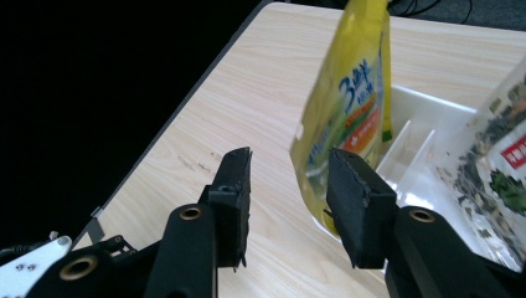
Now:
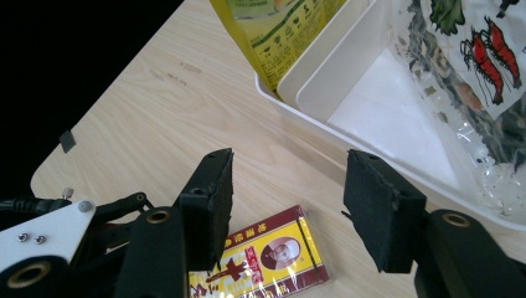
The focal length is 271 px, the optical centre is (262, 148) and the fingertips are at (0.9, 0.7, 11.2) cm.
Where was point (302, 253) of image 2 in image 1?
out of view
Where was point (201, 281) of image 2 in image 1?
out of view
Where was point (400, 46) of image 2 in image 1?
[443, 174]
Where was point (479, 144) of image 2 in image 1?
out of view
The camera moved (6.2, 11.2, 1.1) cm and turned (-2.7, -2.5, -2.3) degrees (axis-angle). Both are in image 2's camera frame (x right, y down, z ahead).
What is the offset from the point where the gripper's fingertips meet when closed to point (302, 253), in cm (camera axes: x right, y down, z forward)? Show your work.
Same point in image 1: out of view, so can't triangulate
Estimated depth ≈ 19.8 cm
Right of the camera = (x - centre x) × depth / focal length = (302 - 262) × 19.8 / 271 = 2.9 cm
Down from the camera = (y - centre y) × depth / focal length = (253 - 148) × 19.8 / 271 = 7.7 cm
From the fingertips = (right, down, depth) - fingertips = (2.9, 7.7, 19.8) - (0.9, 0.7, 11.2) = (2.0, 7.0, 8.6) cm
Would the fingertips close on that exact spot? no
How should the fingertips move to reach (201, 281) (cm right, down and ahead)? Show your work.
Same point in image 1: out of view, so can't triangulate
Estimated depth ≈ 21.9 cm
Right of the camera = (x - centre x) × depth / focal length = (201 - 262) × 21.9 / 271 = -4.9 cm
Down from the camera = (y - centre y) × depth / focal length = (281 - 148) × 21.9 / 271 = 10.7 cm
From the fingertips = (right, down, depth) - fingertips = (-4.9, 10.7, 21.9) - (0.9, 0.7, 11.2) = (-5.8, 10.0, 10.7) cm
Would the fingertips close on that exact spot? no
